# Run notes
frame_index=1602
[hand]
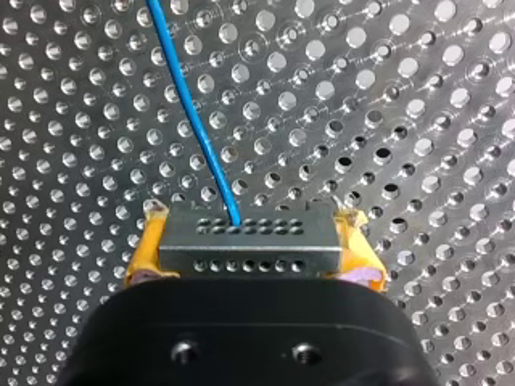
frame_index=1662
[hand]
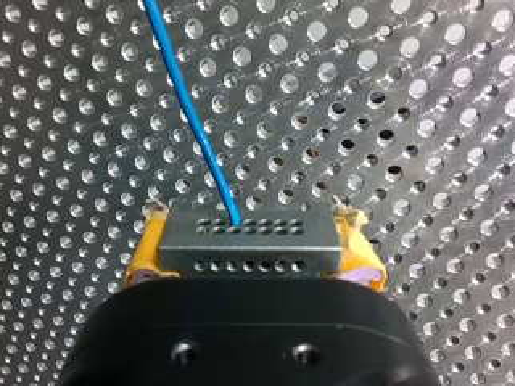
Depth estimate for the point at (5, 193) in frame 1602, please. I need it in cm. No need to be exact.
32 cm
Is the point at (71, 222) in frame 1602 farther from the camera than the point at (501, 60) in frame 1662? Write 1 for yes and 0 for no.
1
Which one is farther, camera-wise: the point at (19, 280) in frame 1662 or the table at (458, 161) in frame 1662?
the point at (19, 280) in frame 1662
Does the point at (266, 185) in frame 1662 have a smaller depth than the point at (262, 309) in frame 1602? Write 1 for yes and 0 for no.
0
